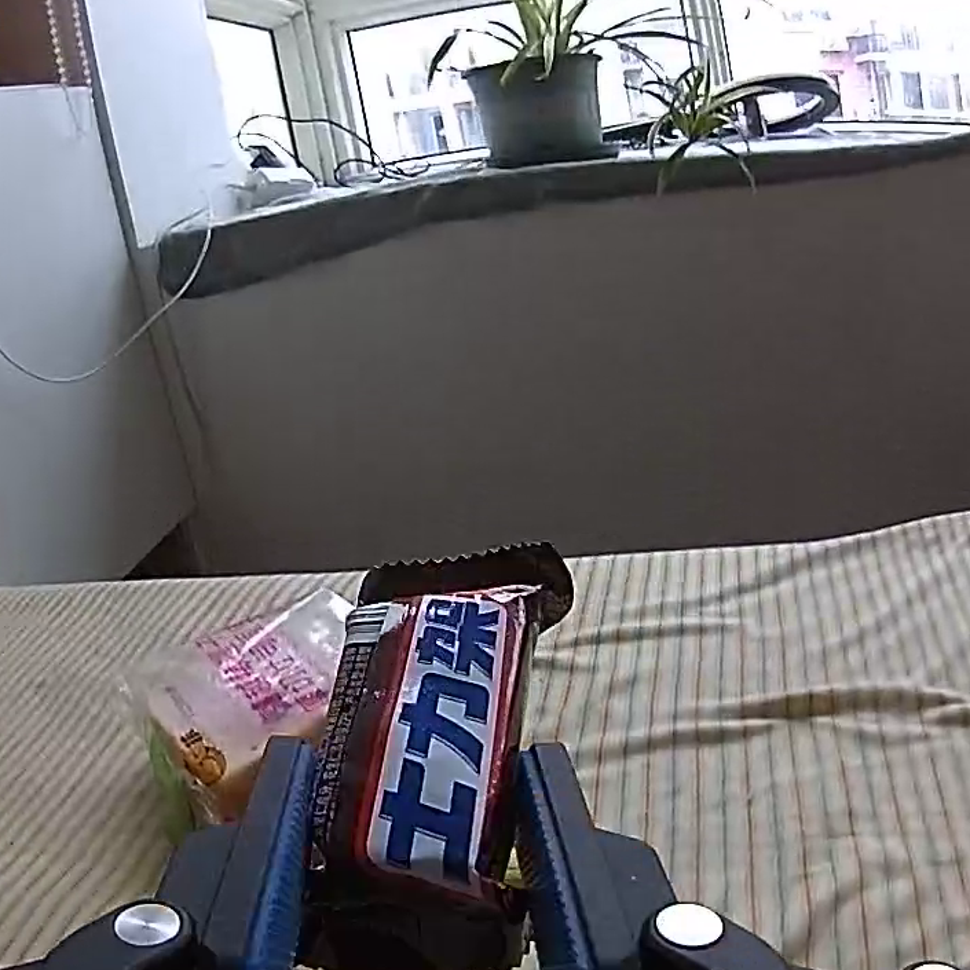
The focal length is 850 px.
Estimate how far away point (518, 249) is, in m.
0.762
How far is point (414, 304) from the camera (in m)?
0.813
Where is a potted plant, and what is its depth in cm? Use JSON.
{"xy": [534, 92], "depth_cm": 75.3}
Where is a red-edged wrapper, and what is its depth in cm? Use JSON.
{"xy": [412, 831], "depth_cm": 10.1}
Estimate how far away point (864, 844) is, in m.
0.238
